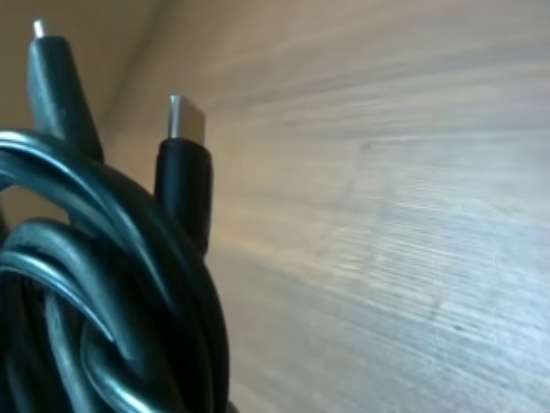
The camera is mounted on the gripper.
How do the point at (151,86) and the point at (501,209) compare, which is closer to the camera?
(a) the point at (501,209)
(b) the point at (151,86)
a
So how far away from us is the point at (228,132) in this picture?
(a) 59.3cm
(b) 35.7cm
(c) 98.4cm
a
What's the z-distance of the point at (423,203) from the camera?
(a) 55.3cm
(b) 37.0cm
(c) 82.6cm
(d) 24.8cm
b
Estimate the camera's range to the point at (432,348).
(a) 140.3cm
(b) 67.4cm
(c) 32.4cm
c
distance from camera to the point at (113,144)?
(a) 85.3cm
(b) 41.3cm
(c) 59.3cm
a
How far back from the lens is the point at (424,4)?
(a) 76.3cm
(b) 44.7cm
b
